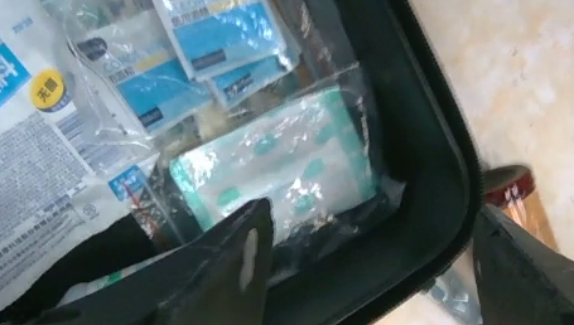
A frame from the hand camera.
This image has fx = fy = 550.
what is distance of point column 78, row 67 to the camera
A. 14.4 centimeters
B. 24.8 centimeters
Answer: B. 24.8 centimeters
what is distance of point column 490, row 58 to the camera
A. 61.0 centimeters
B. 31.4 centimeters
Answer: B. 31.4 centimeters
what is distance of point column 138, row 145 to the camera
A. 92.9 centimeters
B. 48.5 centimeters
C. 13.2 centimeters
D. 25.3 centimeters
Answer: D. 25.3 centimeters
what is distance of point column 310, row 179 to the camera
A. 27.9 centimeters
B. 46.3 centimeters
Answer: A. 27.9 centimeters
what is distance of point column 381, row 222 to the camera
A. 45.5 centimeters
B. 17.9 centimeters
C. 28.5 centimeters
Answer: C. 28.5 centimeters
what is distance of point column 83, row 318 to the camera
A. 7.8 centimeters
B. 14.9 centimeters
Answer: A. 7.8 centimeters
